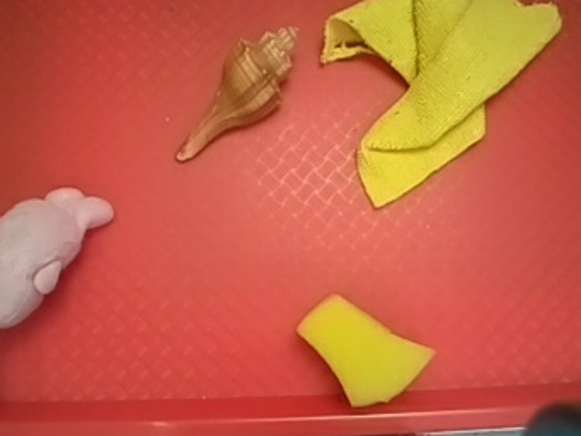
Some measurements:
can see the brown seashell: Yes
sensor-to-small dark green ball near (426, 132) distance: Not in view
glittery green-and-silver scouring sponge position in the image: Not in frame
the crumpled yellow cloth near (448, 67) distance to camera: 0.307 meters
